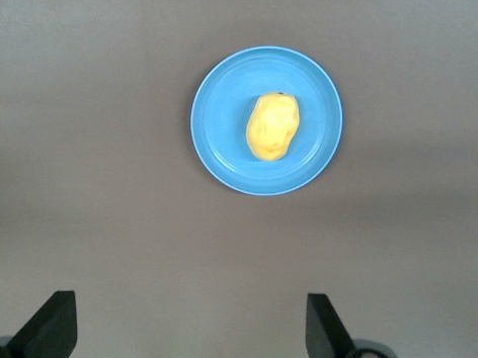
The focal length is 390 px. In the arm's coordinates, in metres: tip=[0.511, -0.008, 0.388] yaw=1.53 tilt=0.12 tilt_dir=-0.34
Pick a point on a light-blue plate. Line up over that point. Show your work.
Light-blue plate: pixel (219, 126)
Spot straight below the gripper: (220, 138)
Offset right in the picture ≈ -0.001 m
Offset up in the picture ≈ 0.017 m
Picture right, in the arm's axes = (cos(yaw), sin(yaw)) = (cos(1.53), sin(1.53)) = (0.041, 0.999)
Picture up, in the arm's axes = (-sin(yaw), cos(yaw)) = (-0.999, 0.041)
Move = offset right × picture right + offset up × picture up = -0.001 × (0.041, 0.999) + 0.017 × (-0.999, 0.041) = (-0.017, 0.000) m
Goal = tip + move = (0.511, -0.008) + (-0.017, 0.000) = (0.494, -0.008) m
Distance to move = √((-0.017)² + 0.000²) = 0.017 m
Lined up before the move (within 0.02 m)? 0.017 < 0.02, so yes
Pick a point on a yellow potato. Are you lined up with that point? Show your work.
Yellow potato: pixel (272, 126)
Spot straight below the gripper: (220, 138)
Offset right in the picture ≈ 0.067 m
Offset up in the picture ≈ 0.023 m
Picture right, in the arm's axes = (cos(yaw), sin(yaw)) = (cos(1.53), sin(1.53)) = (0.041, 0.999)
Picture up, in the arm's axes = (-sin(yaw), cos(yaw)) = (-0.999, 0.041)
Move = offset right × picture right + offset up × picture up = 0.067 × (0.041, 0.999) + 0.023 × (-0.999, 0.041) = (-0.020, 0.068) m
Goal = tip + move = (0.511, -0.008) + (-0.020, 0.068) = (0.491, 0.060) m
Distance to move = √((-0.020)² + 0.068²) = 0.071 m
Lined up (within 0.02 m)? 0.071 ≥ 0.02, so no
